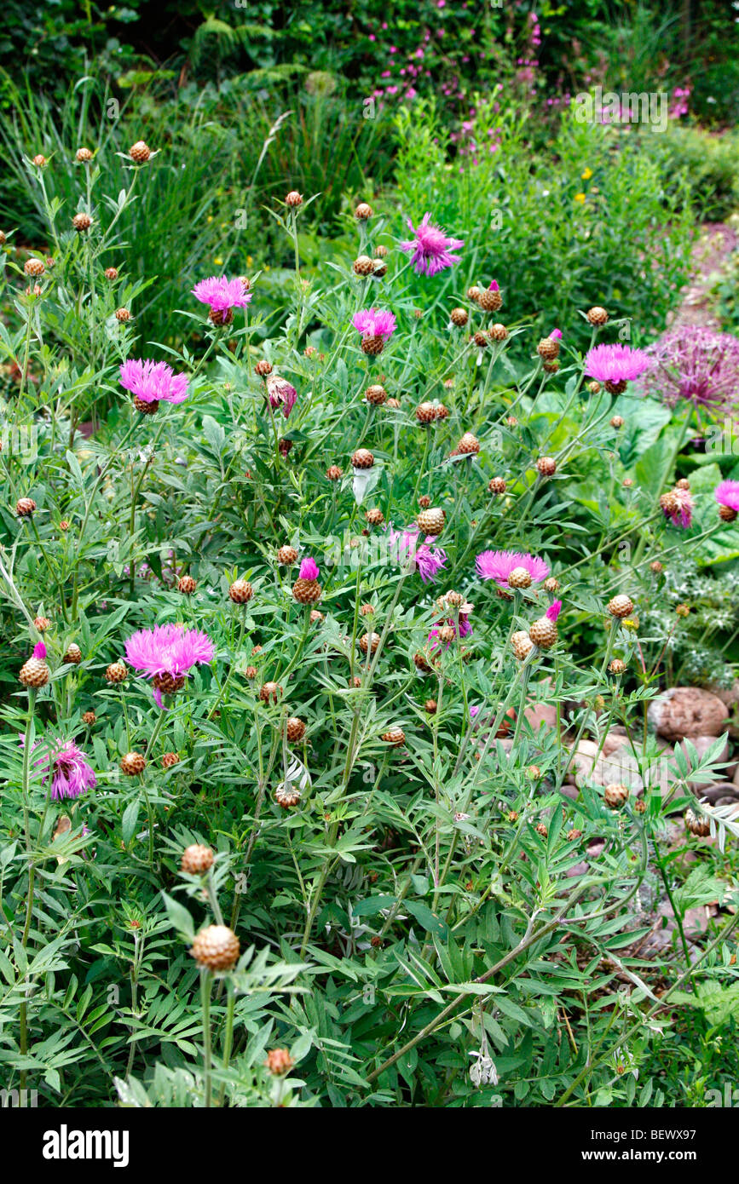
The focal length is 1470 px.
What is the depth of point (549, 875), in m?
1.007
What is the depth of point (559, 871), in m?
1.007
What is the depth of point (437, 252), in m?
1.422
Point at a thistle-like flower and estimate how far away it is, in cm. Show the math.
Pixel: (168, 655)
Endpoints: (130, 663), (215, 646)
Apparent size = sqrt((215 - 130)^2 + (663 - 646)^2) = 87 px
Physical size: about 6.0 cm
Depth = focal length * physical size / apparent size = 1470 * 6.0 / 87 = 101.4 cm
